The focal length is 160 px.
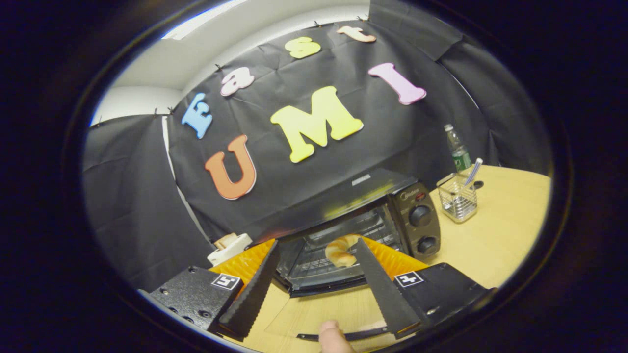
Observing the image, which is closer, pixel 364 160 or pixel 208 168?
pixel 364 160

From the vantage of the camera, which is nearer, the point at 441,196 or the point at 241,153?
the point at 441,196

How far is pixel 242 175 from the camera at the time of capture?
0.694 meters

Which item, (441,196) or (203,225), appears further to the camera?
(203,225)

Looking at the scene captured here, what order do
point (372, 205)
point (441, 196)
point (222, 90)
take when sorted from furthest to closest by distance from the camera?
point (222, 90) > point (441, 196) > point (372, 205)

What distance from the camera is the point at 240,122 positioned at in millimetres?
678

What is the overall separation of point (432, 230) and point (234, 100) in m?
1.002

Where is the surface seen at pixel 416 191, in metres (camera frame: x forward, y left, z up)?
(0.211, -0.161, -0.020)

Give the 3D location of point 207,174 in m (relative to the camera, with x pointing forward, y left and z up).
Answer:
(0.723, 0.600, 0.037)

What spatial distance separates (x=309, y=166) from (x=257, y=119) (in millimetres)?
374

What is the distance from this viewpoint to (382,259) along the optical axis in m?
0.098

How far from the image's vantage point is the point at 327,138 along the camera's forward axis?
24.88 inches

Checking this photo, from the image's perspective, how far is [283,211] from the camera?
0.681 m

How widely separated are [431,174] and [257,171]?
78.9cm

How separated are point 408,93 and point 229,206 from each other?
1092 mm

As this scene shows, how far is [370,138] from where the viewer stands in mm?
595

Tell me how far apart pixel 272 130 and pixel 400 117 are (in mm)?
581

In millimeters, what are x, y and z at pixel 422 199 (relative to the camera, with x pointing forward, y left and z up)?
(211, -174, -36)

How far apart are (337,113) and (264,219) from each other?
64.5cm

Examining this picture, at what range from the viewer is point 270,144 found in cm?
67.1

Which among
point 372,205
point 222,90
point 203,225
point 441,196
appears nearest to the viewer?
point 372,205

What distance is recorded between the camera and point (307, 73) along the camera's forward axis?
618 mm

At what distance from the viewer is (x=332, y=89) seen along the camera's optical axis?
611 millimetres
